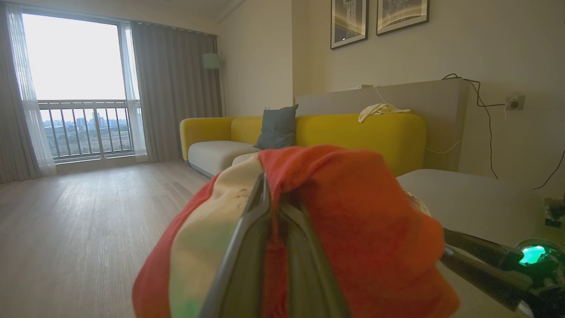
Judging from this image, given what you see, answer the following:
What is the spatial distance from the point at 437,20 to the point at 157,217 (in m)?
2.357

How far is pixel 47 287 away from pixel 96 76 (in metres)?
2.925

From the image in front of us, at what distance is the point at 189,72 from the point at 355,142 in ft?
9.428

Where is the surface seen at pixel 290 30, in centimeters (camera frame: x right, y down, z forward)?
(10.7, -127.4, 222.4)

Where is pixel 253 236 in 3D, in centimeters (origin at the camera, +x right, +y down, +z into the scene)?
(-0.9, 2.8, 7.1)

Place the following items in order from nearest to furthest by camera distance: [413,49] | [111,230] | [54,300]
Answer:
[54,300] → [111,230] → [413,49]

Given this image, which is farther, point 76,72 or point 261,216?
point 76,72

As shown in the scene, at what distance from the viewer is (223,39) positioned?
3335mm

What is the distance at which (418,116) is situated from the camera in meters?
1.332

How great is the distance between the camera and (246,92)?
305.7cm

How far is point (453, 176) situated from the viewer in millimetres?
978

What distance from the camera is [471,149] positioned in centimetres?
133.8

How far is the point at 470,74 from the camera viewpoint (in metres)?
1.352

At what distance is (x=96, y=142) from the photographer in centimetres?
284.1

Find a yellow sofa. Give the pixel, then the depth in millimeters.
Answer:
(353, 133), 1467 millimeters

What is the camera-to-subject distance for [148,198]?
1.728 meters

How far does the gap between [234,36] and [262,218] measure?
3.510m

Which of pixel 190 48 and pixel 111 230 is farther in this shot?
pixel 190 48
